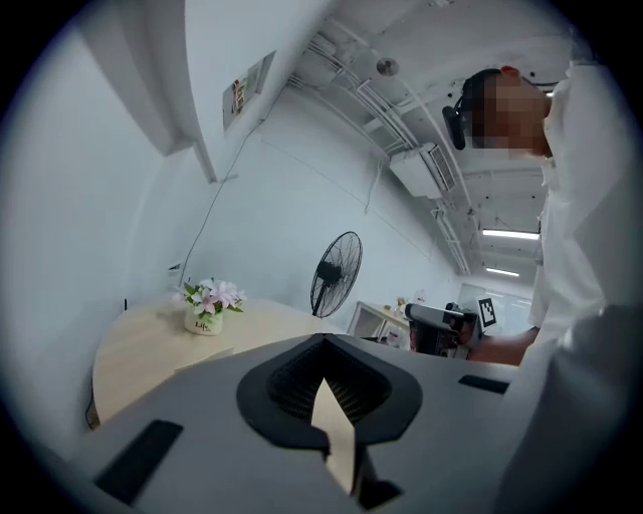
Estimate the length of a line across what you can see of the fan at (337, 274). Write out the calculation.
Actual span: about 36.0 cm
Endpoints: (317, 267), (354, 281)
Span in the image = sqrt((354 - 317)^2 + (281 - 267)^2) = 40 px
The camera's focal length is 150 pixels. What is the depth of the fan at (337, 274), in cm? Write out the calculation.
Distance = focal length * actual span / span in the image = 150 * 36.0 / 40 = 135.0 cm
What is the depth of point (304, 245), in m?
1.799
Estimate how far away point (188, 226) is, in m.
0.997
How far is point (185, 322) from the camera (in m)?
0.365
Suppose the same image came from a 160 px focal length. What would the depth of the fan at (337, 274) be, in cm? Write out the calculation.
Distance = focal length * actual span / span in the image = 160 * 36.0 / 40 = 144.0 cm
